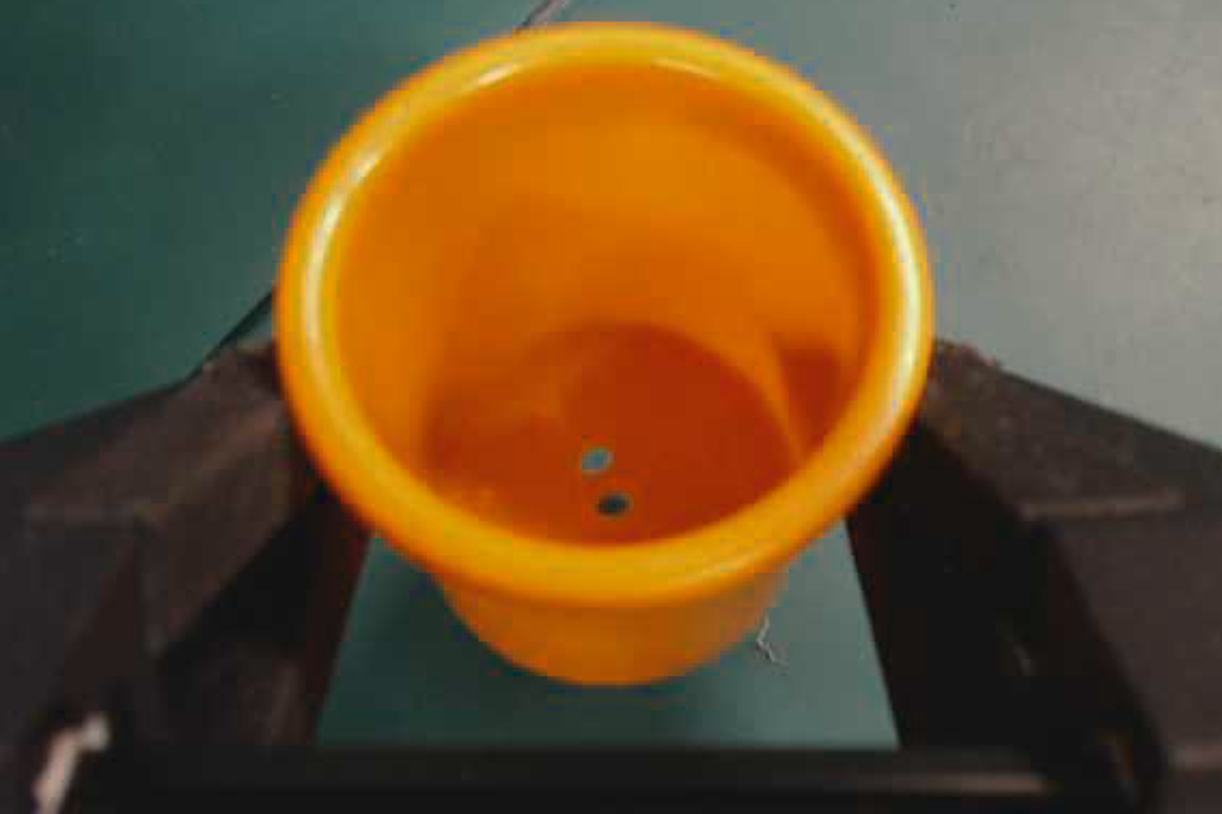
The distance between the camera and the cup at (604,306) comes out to 156 mm.
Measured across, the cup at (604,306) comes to 54 mm.
